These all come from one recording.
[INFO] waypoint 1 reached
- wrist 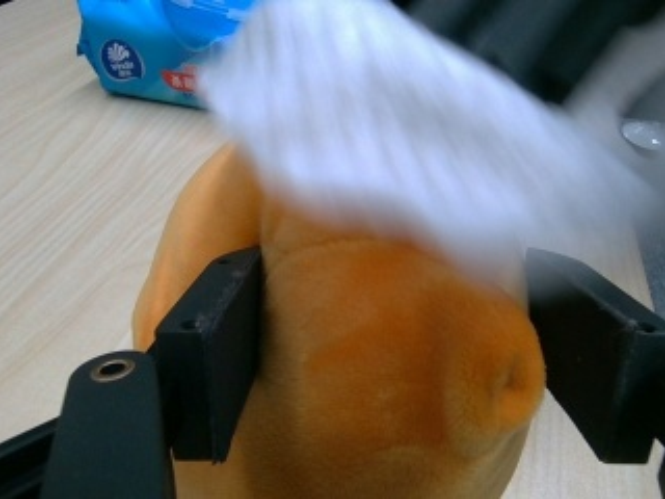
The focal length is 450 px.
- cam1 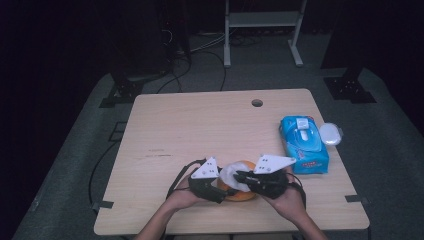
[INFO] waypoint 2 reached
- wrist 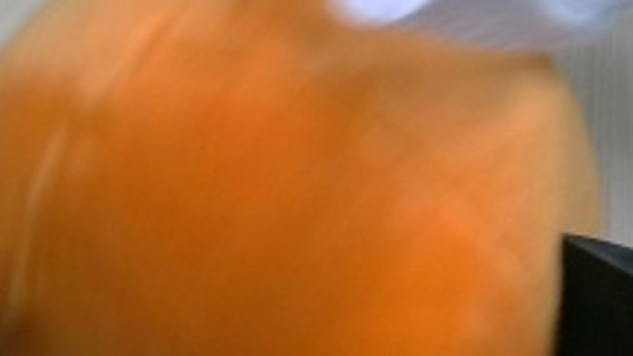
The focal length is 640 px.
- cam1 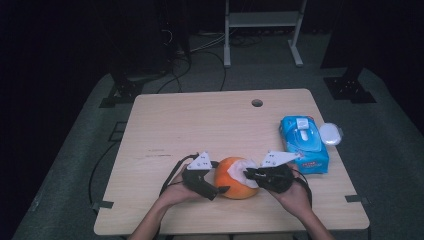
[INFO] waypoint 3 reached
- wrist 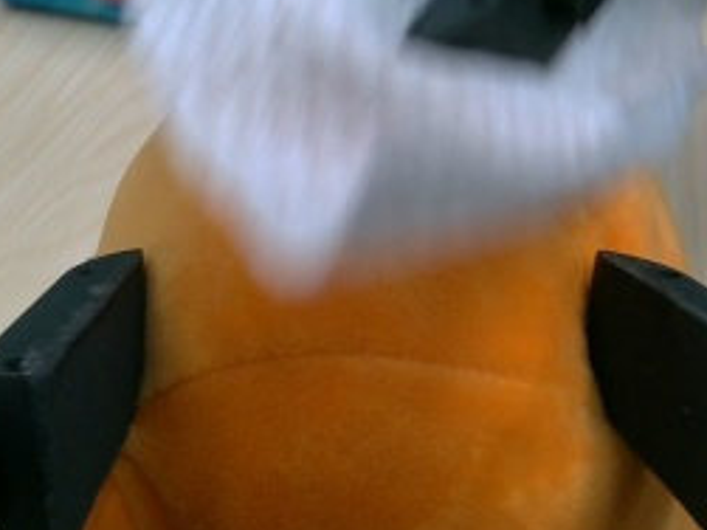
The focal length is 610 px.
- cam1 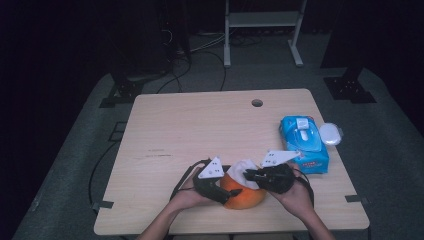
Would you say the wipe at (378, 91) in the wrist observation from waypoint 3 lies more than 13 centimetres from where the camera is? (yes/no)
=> No
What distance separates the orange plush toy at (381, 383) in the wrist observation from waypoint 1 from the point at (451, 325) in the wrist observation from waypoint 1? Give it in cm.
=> 1.5
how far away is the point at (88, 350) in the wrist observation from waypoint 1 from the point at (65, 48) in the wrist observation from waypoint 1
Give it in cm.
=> 33.8
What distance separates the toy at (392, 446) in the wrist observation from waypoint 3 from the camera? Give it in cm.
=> 7.9
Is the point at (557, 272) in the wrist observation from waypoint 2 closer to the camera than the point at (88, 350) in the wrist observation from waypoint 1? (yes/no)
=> Yes
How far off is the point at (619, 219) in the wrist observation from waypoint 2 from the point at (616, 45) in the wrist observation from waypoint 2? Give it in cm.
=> 10.7
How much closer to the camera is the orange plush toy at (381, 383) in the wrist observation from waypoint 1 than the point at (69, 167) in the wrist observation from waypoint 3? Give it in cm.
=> 15.6
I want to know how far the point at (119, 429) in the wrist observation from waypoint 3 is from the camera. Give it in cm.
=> 8.1
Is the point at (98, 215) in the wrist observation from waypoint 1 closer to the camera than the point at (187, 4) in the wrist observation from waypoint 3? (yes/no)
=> No
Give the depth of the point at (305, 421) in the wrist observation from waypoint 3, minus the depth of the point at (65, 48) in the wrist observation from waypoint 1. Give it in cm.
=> -33.3
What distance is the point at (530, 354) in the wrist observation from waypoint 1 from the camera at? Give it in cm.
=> 7.7
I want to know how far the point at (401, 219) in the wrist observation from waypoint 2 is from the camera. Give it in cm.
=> 8.9
